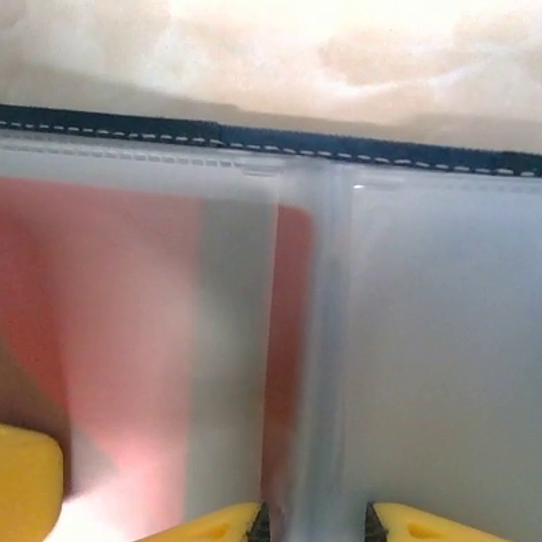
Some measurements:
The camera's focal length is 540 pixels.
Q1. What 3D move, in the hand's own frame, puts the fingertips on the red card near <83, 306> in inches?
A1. Left 1.6 inches, up 1.4 inches, forward 0.7 inches

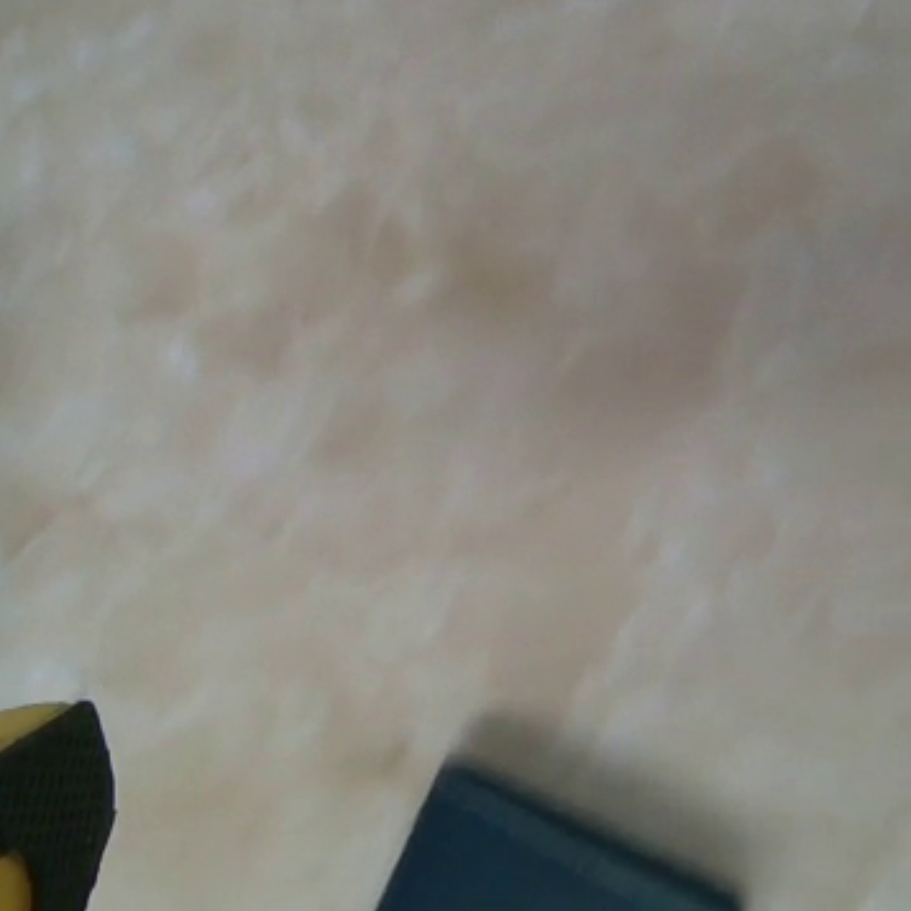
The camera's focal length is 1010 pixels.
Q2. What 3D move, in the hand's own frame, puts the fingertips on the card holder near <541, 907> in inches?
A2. Left 0.4 inches, down 4.9 inches, forward 2.9 inches

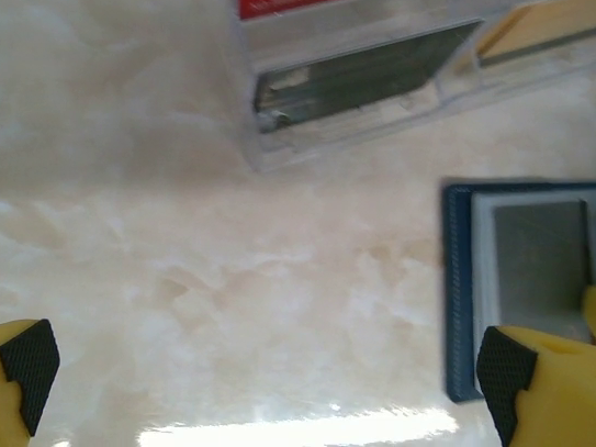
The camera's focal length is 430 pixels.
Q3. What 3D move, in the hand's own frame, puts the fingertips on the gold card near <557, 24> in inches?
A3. Right 4.9 inches, up 2.1 inches, forward 5.0 inches

